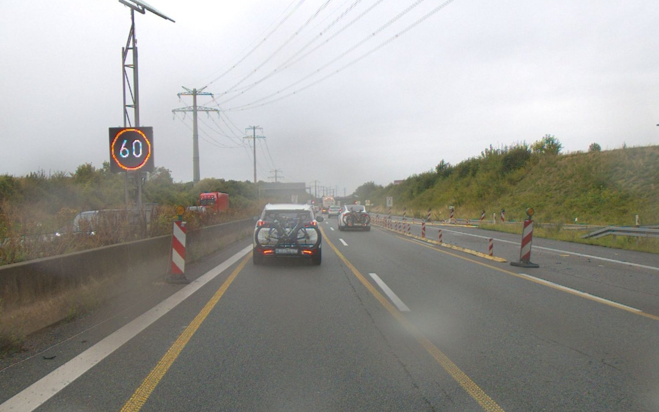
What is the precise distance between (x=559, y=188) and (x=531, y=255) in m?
46.7

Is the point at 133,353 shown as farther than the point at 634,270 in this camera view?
No

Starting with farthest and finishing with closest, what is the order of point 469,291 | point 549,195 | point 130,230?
point 549,195, point 130,230, point 469,291

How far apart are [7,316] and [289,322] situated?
3518 mm

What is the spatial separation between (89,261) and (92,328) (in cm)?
203

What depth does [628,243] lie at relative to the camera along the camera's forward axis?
27944mm

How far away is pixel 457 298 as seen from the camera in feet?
39.8

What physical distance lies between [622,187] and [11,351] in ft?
187

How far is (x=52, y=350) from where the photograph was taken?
7458mm

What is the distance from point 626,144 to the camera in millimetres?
65310

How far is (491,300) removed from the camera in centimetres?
1192

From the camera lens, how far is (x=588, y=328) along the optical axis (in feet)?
30.2

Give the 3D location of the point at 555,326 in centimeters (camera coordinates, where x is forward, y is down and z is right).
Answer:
(938, 149, 292)

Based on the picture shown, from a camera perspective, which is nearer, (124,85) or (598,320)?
(598,320)

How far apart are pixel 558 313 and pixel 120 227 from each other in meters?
9.69

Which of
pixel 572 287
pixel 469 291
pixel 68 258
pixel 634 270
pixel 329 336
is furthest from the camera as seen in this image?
pixel 634 270

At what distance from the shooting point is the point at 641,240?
86.5 ft

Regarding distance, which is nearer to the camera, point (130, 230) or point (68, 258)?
point (68, 258)

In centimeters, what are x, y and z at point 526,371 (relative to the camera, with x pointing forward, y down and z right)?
(678, 148, 185)

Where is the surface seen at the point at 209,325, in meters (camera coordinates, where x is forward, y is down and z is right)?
(9.22, 1.47, -1.56)

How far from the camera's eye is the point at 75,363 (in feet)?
22.5

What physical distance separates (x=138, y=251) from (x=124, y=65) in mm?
6611

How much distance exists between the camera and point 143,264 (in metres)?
13.8
